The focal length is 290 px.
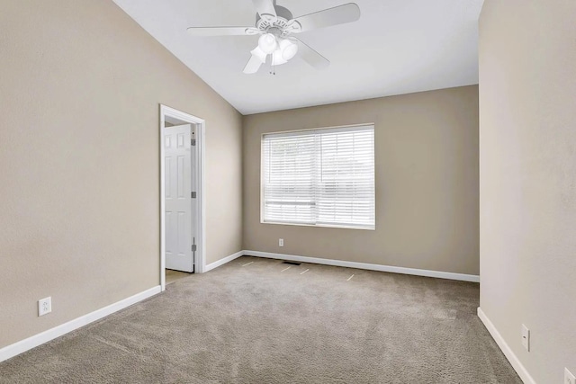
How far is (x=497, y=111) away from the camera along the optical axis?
228cm

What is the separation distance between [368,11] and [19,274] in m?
3.60

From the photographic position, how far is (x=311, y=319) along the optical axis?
2.72 meters

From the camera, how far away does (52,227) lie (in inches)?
94.5

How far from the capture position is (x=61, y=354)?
2156 mm

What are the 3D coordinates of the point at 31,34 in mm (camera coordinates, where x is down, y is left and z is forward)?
(-1212, 1978, 2254)

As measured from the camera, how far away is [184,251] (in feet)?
13.9

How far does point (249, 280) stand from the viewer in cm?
386

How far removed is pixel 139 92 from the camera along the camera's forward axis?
10.4 feet

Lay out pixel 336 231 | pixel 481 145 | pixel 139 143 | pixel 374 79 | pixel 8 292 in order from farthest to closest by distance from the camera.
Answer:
pixel 336 231
pixel 374 79
pixel 139 143
pixel 481 145
pixel 8 292

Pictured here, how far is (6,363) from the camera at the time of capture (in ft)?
6.68

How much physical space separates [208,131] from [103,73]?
1.60 m

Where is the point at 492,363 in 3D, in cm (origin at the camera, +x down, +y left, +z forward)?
(118, -141, 201)

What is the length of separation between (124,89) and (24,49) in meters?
0.85

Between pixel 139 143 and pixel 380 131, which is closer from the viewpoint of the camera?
pixel 139 143

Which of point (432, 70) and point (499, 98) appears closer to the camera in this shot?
point (499, 98)

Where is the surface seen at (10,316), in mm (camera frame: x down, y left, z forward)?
(906, 2024, 2135)

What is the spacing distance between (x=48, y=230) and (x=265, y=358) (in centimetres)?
201

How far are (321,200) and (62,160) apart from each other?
332 centimetres

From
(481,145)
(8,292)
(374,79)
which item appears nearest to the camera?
(8,292)

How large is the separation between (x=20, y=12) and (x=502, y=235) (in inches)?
156

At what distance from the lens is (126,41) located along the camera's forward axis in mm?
3016

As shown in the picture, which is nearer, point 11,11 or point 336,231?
point 11,11
